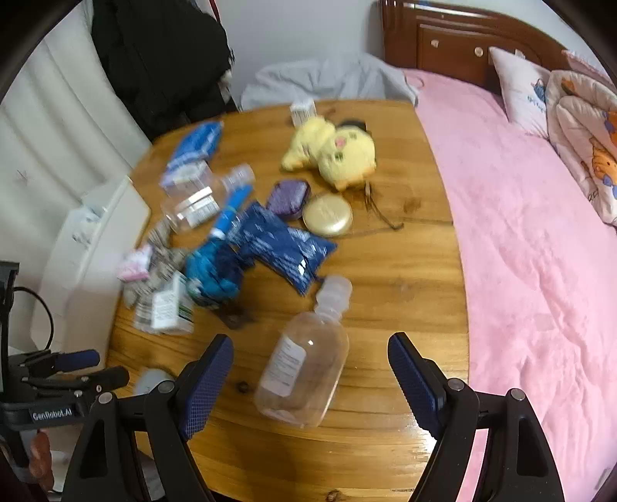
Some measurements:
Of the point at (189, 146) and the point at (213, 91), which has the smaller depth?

the point at (189, 146)

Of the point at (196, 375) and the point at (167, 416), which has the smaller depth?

the point at (167, 416)

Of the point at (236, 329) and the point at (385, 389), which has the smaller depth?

the point at (385, 389)

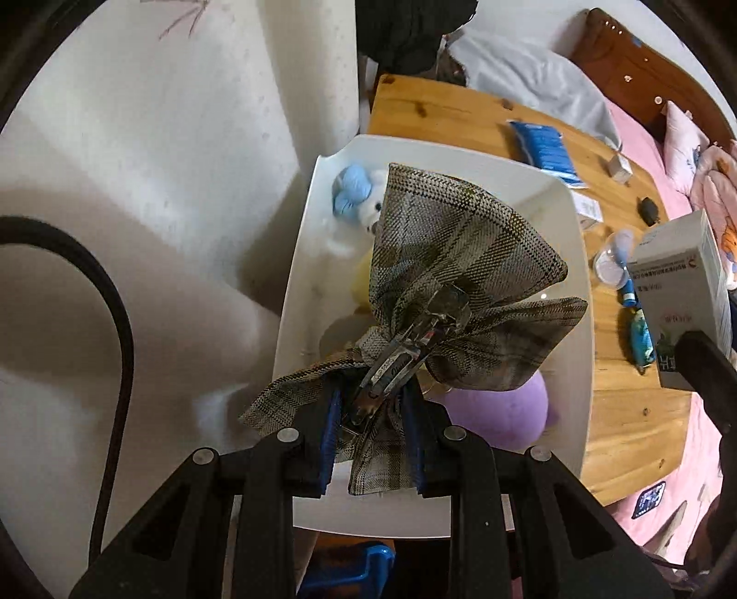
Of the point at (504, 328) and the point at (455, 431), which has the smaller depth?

the point at (455, 431)

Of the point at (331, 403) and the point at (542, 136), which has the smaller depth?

the point at (331, 403)

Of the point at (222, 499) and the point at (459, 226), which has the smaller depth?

the point at (222, 499)

